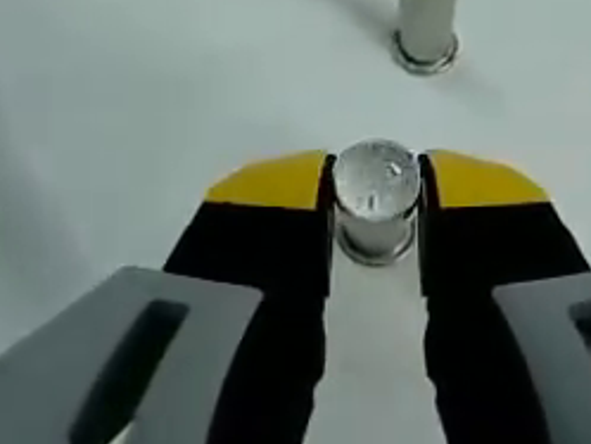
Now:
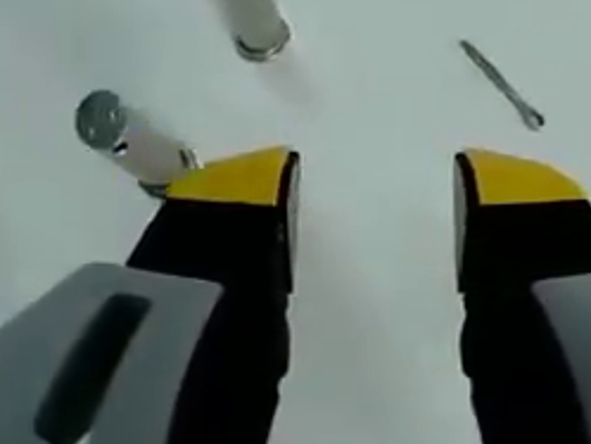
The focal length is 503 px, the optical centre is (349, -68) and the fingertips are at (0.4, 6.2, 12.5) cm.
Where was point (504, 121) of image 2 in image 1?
out of view
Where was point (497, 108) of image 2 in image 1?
out of view
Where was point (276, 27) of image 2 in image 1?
[448, 35]
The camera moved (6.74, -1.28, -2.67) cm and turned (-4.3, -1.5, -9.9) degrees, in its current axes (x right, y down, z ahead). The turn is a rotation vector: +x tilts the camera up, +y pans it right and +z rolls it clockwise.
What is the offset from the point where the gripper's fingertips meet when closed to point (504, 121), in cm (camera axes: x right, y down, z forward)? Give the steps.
Same point in image 1: out of view, so can't triangulate
Estimated depth ≈ 19.8 cm
Right of the camera ≈ 6.7 cm
Down from the camera ≈ 8.1 cm
From the fingertips = (right, down, depth) − fingertips = (6.7, 8.1, 19.8) − (0.4, 6.2, 12.5) = (6.3, 1.9, 7.3) cm
Would closing now pinch that exact spot? no
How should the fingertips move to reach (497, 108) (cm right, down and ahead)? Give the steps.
Same point in image 1: out of view, so can't triangulate
Estimated depth ≈ 20.2 cm
Right of the camera ≈ 6.4 cm
Down from the camera ≈ 7.6 cm
From the fingertips = (right, down, depth) − fingertips = (6.4, 7.6, 20.2) − (0.4, 6.2, 12.5) = (6.0, 1.4, 7.7) cm
Would closing now pinch that exact spot? no
